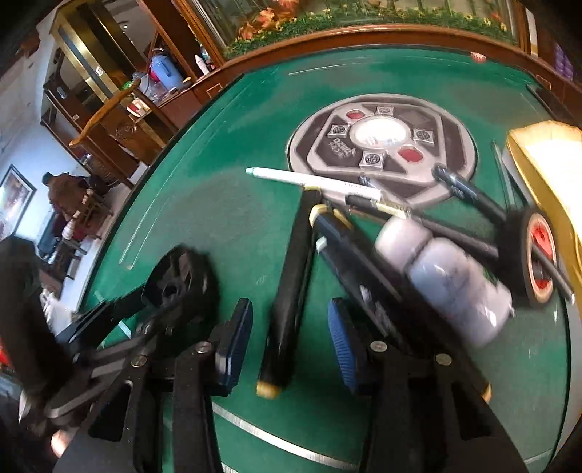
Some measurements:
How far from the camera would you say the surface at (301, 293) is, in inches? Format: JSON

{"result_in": 5.2}

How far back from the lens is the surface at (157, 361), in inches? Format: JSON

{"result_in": 2.6}

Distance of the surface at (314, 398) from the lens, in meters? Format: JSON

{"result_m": 0.105}

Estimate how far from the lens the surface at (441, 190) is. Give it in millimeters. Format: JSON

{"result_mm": 135}

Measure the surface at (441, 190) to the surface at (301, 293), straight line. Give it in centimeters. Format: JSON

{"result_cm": 12.6}

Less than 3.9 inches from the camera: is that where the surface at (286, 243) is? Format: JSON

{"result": false}

